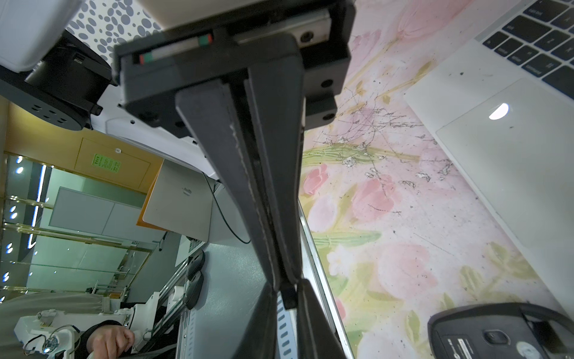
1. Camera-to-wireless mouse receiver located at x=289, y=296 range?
~84 mm.
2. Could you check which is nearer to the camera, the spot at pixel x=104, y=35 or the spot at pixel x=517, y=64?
The spot at pixel x=517, y=64.
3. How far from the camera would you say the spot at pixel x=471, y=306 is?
~172 mm.
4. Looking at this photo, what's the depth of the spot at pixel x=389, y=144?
~302 mm.
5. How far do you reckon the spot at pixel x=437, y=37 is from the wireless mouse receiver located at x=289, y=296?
~395 mm.
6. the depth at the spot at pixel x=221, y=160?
~76 mm.
